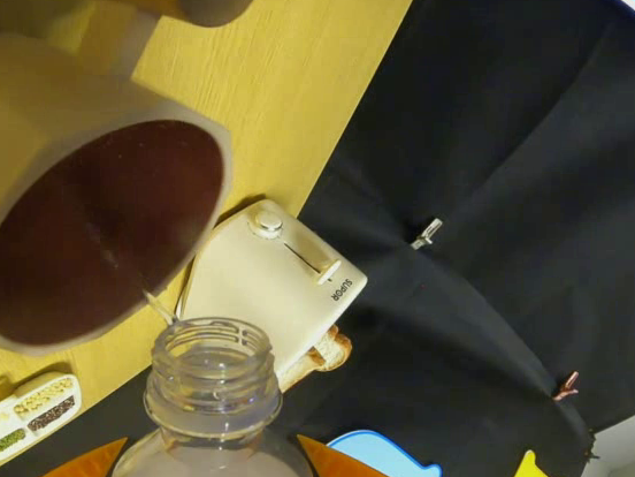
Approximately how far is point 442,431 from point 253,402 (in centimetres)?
80.9

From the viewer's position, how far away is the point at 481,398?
0.830 metres

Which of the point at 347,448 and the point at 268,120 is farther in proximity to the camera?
the point at 347,448

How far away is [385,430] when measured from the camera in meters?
0.645

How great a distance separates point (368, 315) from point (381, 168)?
47.4 cm

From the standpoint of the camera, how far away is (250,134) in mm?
321

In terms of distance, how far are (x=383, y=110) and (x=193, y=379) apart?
3.441ft

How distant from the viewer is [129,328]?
0.386 m

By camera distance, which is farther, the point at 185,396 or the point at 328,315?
the point at 328,315

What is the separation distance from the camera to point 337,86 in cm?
42.0

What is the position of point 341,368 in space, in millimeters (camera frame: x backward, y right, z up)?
(-723, 58, -294)

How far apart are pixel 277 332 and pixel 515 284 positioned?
0.902 metres

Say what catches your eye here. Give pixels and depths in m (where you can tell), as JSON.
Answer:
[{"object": "bottle", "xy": [212, 464], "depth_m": 0.080}, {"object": "cream cup", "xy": [61, 188]}]

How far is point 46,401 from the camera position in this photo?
0.271 meters

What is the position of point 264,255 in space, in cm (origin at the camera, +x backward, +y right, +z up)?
(-36.3, -5.1, -1.8)

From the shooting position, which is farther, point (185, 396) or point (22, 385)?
point (22, 385)

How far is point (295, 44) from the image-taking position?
0.269 m

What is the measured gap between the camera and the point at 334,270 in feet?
1.236
